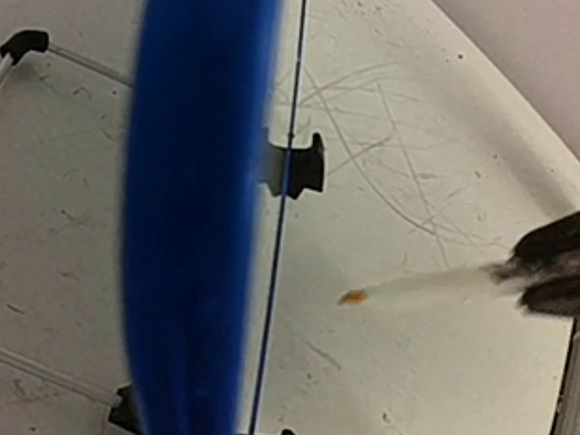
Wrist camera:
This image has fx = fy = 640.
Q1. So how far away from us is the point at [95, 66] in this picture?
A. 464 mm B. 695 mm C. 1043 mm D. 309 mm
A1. D. 309 mm

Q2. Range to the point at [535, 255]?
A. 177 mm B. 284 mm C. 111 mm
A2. A. 177 mm

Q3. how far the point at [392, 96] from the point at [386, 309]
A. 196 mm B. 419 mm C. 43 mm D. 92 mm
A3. A. 196 mm

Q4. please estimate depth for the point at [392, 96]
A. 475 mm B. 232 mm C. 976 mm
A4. A. 475 mm

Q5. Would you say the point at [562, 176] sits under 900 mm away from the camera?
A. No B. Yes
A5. B. Yes

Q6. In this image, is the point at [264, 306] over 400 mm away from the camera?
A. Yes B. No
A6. B. No

